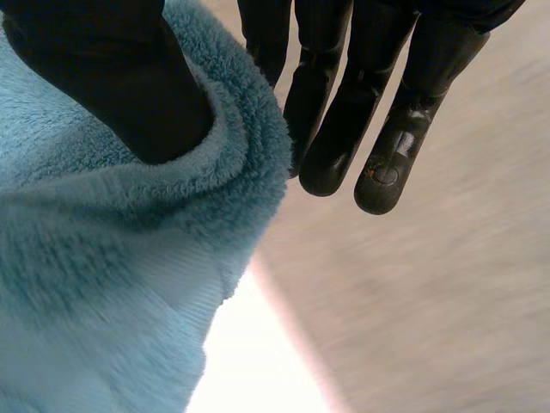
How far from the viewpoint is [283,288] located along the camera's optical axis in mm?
611

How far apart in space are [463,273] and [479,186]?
132 millimetres

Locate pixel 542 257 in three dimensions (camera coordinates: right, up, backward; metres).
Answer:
(0.379, -0.076, -0.470)

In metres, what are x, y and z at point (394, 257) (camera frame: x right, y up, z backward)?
(0.197, -0.086, -0.541)

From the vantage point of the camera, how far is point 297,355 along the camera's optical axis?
0.53 meters

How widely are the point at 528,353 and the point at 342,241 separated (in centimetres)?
30.6

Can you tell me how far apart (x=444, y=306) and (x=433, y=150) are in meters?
0.24

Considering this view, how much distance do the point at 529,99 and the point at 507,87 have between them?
0.03m

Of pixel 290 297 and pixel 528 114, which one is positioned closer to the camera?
pixel 528 114

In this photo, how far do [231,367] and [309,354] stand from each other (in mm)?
169

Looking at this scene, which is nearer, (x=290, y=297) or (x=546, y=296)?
(x=546, y=296)

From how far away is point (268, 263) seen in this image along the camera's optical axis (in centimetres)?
61.9

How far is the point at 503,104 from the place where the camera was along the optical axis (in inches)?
18.71

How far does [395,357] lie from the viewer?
0.55m

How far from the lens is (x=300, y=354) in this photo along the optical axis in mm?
539

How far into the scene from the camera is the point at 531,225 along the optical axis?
472 millimetres

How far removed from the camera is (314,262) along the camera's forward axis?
0.59 m

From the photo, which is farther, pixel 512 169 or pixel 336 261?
pixel 336 261

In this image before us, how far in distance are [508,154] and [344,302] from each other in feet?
1.09

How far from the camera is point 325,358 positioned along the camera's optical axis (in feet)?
1.93

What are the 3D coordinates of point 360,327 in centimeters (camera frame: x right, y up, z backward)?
(14.9, -20.7, -56.7)
